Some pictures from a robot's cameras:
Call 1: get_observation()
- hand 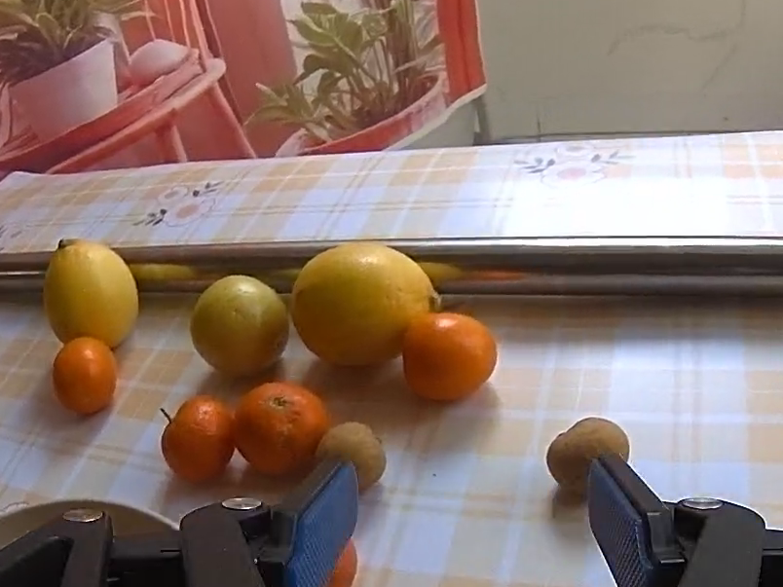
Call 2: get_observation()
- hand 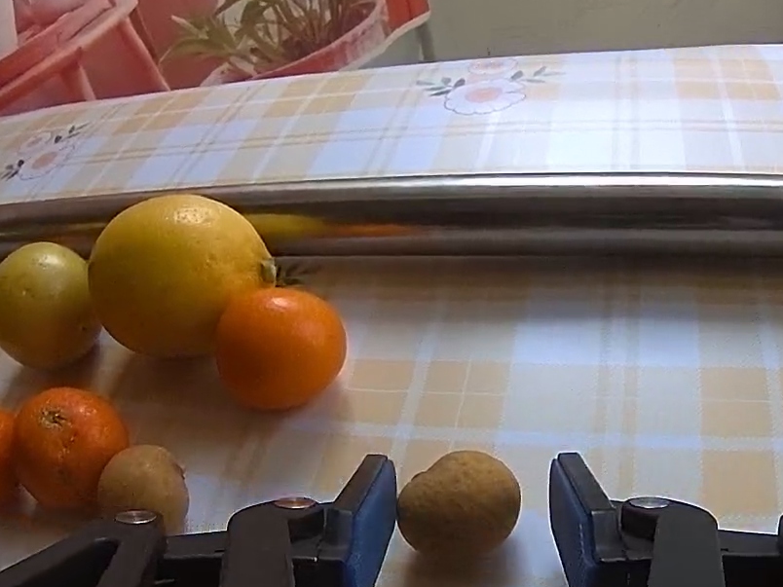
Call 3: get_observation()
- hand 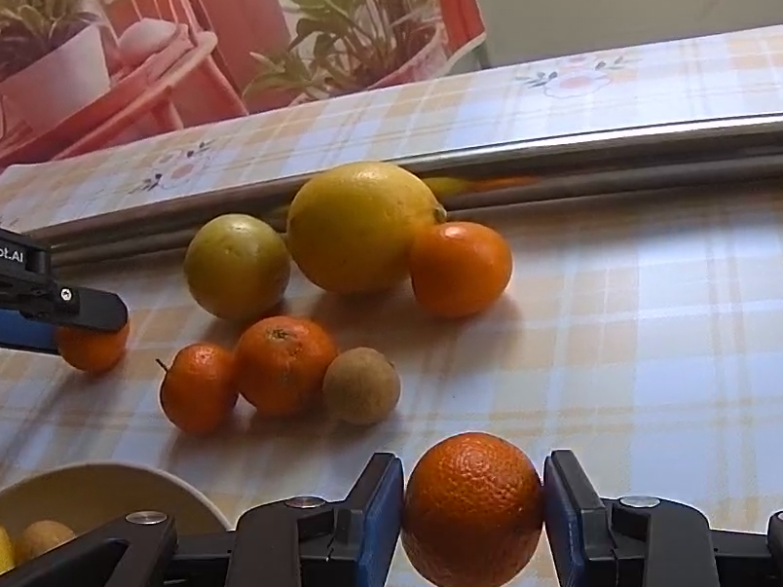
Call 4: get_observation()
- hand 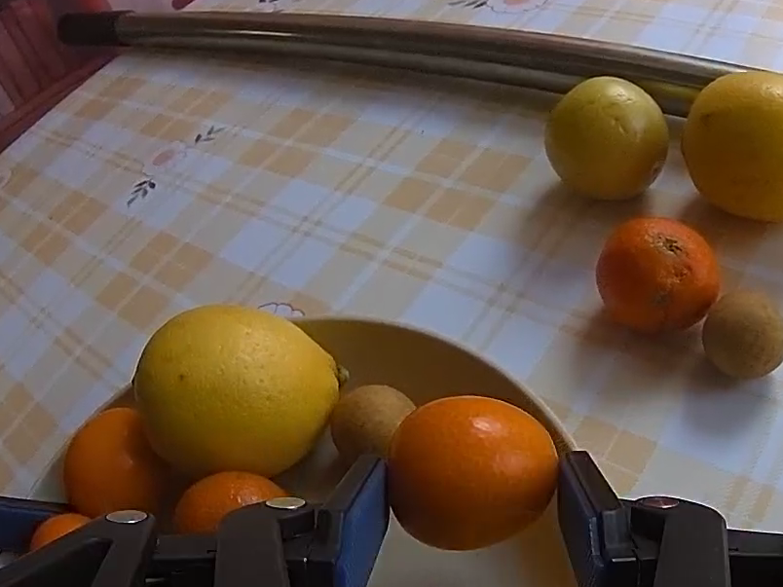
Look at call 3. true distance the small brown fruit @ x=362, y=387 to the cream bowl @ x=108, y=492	10 centimetres
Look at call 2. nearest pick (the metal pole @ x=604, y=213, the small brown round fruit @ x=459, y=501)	the small brown round fruit
